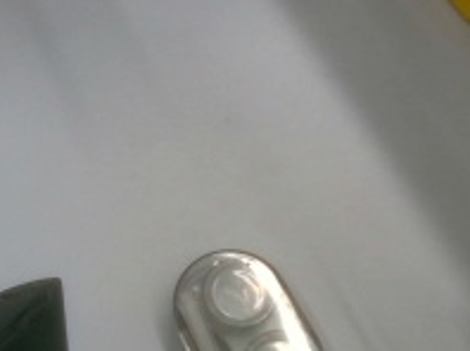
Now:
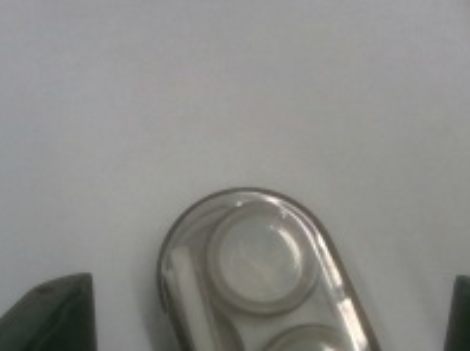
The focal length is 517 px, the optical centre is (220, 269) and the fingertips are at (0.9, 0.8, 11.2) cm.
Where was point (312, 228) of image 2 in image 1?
[269, 272]
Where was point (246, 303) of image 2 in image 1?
[231, 322]
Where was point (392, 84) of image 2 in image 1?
[314, 181]
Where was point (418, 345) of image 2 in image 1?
[350, 346]
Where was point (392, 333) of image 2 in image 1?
[331, 338]
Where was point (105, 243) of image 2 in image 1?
[134, 296]
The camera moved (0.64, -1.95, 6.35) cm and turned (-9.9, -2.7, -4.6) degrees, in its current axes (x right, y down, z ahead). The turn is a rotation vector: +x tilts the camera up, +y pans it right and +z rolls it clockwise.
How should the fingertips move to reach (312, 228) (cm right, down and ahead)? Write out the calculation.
In image 1: (269, 272)
Lens distortion: small
Corrected for the turn = (269, 272) rotated by (9.9, 2.7, 4.6) degrees = (298, 187)
Shift in y = 187 - 228 = -41 px
Pixels from centre = 187 - 269 = -82 px
Depth = (focal length * move down - pixels from centre * move ahead) / shift = (517 * (-1.95) - (-82) * 6.35) / (-41) = (-1008.15 - (-520.7)) / (-41) = -487.45 / (-41) = 11.9 cm
Right of the camera = (x - centre x) * depth / focal length = (312 - 220) * 11.9 / 517 = 2.1 cm
Down from the camera = (y - centre y) * depth / focal length = (228 - 269) * 11.9 / 517 = -0.9 cm
From the fingertips = (right, down, depth) - fingertips = (2.1, -0.9, 11.9) - (0.9, 0.8, 11.2) = (1.2, -1.7, 0.7) cm
Is that point where the fingertips would close? maybe
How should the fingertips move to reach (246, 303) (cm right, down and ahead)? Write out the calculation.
In image 1: (231, 322)
Lens distortion: small
Corrected for the turn = (231, 322) rotated by (9.9, 2.7, 4.6) degrees = (255, 234)
Shift in y = 234 - 303 = -69 px
Pixels from centre = 234 - 269 = -35 px
Depth = (focal length * move down - pixels from centre * move ahead) / shift = (517 * (-1.95) - (-35) * 6.35) / (-69) = (-1008.15 - (-222.25)) / (-69) = -785.9 / (-69) = 11.4 cm
Right of the camera = (x - centre x) * depth / focal length = (246 - 220) * 11.4 / 517 = 0.6 cm
Down from the camera = (y - centre y) * depth / focal length = (303 - 269) * 11.4 / 517 = 0.7 cm
From the fingertips = (right, down, depth) - fingertips = (0.6, 0.7, 11.4) - (0.9, 0.8, 11.2) = (-0.3, -0.1, 0.2) cm
Is that point where the fingertips would close? yes
